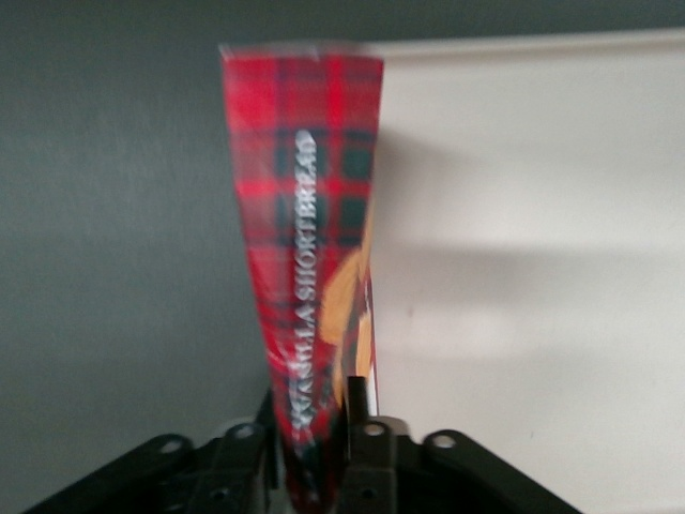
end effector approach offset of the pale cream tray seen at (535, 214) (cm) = 7.2
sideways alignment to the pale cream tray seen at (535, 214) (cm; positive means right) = 11.6
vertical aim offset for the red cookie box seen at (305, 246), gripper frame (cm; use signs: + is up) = 6.7
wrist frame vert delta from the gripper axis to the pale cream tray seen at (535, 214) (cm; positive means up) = 6.7
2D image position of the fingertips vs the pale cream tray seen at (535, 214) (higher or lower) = lower
